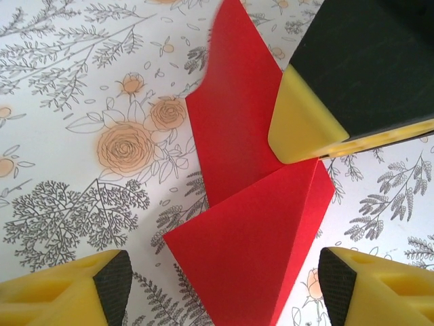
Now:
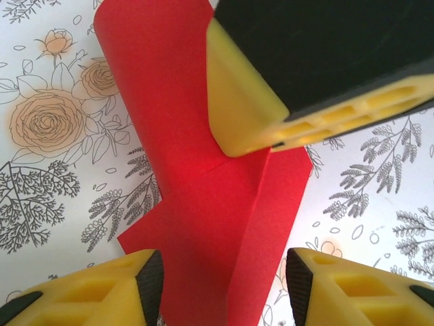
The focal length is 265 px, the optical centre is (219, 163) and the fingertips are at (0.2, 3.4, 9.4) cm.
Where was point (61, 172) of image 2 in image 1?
[135, 189]
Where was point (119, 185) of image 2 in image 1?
[179, 201]
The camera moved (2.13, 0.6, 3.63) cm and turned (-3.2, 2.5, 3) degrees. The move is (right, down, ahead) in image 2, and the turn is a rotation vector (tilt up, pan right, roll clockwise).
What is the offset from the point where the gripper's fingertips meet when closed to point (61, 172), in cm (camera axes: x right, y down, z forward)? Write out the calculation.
Match in image 1: (135, 189)
Lens distortion: small
Corrected for the turn = (135, 189) rotated by (3.2, -2.5, -3) degrees = (124, 179)
Shift in x = 124 - 61 = 63 px
Pixels from centre = 124 - 219 = -95 px
Depth = (focal length * move right - pixels from centre * move ahead) / shift = (265 * 2.13 - (-95) * 3.63) / 63 = (564.45 - (-344.85)) / 63 = 909.3 / 63 = 14.4 cm
Right of the camera = (x - centre x) * depth / focal length = (61 - 219) * 14.4 / 265 = -8.6 cm
Down from the camera = (y - centre y) * depth / focal length = (172 - 163) * 14.4 / 265 = 0.5 cm
From the fingertips = (right, down, depth) - fingertips = (-8.6, 0.5, 14.4) - (0.2, 3.4, 9.4) = (-8.8, -2.9, 5.0) cm
If I closed now, would that point be between the fingertips? no
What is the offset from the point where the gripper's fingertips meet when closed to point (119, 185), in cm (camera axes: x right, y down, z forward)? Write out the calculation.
Match in image 1: (179, 201)
Lens distortion: small
Corrected for the turn = (179, 201) rotated by (3.2, -2.5, -3) degrees = (169, 189)
Shift in x = 169 - 119 = 50 px
Pixels from centre = 169 - 219 = -50 px
Depth = (focal length * move right - pixels from centre * move ahead) / shift = (265 * 2.13 - (-50) * 3.63) / 50 = (564.45 - (-181.5)) / 50 = 745.95 / 50 = 14.9 cm
Right of the camera = (x - centre x) * depth / focal length = (119 - 219) * 14.9 / 265 = -5.6 cm
Down from the camera = (y - centre y) * depth / focal length = (185 - 163) * 14.9 / 265 = 1.2 cm
From the fingertips = (right, down, depth) - fingertips = (-5.6, 1.2, 14.9) - (0.2, 3.4, 9.4) = (-5.8, -2.2, 5.5) cm
If I closed now, would that point be between the fingertips? no
